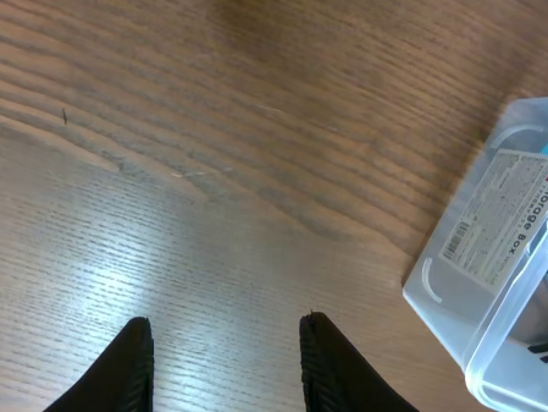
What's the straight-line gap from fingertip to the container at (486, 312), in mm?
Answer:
174
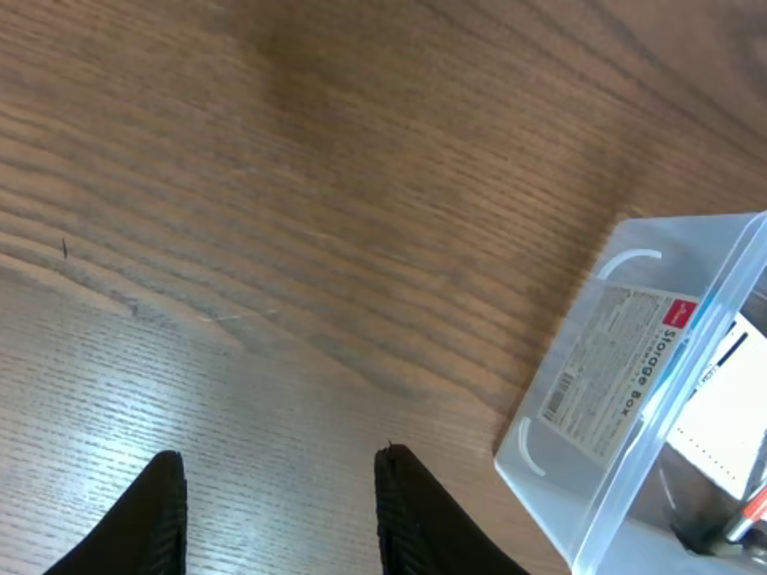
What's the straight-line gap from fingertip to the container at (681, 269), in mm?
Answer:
219
